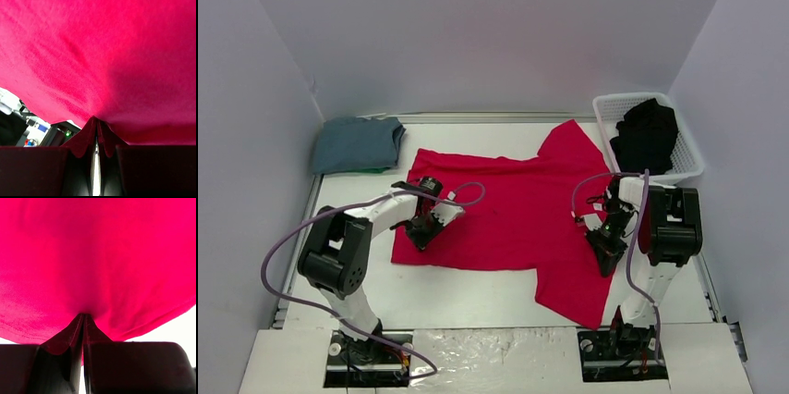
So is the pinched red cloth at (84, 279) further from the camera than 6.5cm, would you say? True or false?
true
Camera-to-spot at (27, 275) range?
12.2cm
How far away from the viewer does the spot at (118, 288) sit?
12.8cm
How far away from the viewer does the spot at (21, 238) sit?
10.7cm
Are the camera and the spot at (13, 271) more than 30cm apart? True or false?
false
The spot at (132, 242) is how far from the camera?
10.9cm
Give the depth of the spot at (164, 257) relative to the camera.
11.6cm
